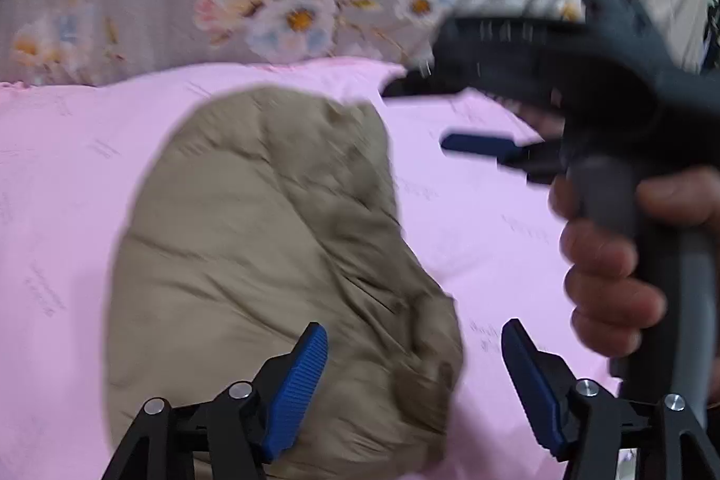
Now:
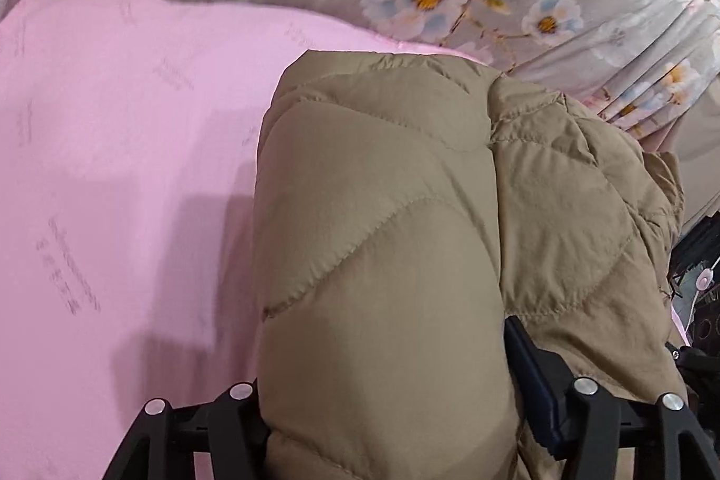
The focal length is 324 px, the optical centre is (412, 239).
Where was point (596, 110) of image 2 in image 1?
hidden
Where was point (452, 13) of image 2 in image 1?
[328, 25]
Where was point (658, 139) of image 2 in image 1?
hidden
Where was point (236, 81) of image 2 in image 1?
[149, 139]
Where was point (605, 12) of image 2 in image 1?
out of view
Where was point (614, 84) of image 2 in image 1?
hidden
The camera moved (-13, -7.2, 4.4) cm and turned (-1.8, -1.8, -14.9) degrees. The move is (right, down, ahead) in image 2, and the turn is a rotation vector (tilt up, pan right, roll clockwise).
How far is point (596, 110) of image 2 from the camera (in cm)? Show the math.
Match in image 1: hidden, so can't triangulate
Depth by eye ≈ 82.9 cm
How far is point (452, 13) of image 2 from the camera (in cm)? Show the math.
Match in image 1: (328, 25)
Lens distortion: too large to triangulate
Depth by eye ≈ 58.7 cm
